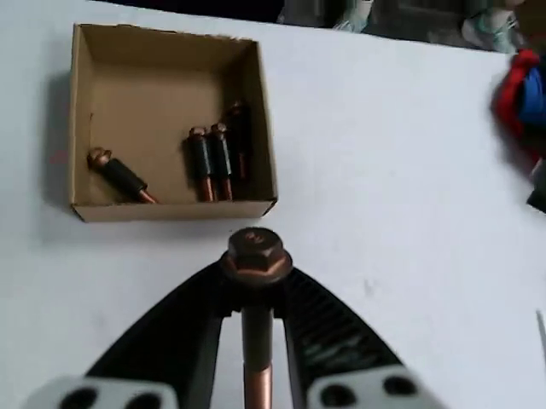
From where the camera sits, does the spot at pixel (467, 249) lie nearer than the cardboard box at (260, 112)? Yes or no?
no
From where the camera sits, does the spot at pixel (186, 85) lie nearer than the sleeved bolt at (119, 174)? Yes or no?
no
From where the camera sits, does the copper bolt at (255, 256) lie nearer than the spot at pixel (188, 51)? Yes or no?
yes
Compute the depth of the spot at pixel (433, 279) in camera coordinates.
37.4 cm
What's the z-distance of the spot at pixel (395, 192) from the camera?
39.2 cm
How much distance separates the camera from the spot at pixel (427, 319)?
36.0 cm
